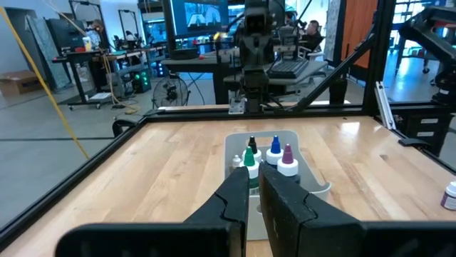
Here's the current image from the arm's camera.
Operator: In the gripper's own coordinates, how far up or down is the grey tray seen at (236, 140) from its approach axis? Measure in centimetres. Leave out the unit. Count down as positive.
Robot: 11.3
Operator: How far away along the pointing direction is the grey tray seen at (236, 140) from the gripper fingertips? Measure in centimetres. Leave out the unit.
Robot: 31.6
